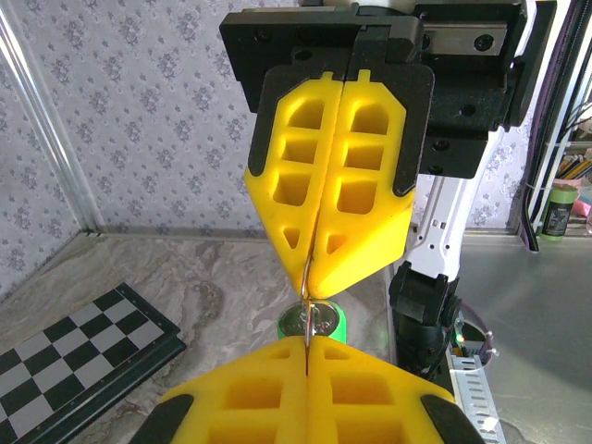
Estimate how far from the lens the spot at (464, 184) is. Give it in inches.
Somewhere near 16.9 inches.
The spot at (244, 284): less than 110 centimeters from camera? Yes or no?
yes
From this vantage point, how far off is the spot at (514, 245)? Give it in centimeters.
It's roughly 73.6 centimeters from the lens.
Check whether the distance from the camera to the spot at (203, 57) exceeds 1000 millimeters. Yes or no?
no
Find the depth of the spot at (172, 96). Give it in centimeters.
Maybe 73.8 centimeters.
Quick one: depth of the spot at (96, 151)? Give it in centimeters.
It's 83.1 centimeters away.
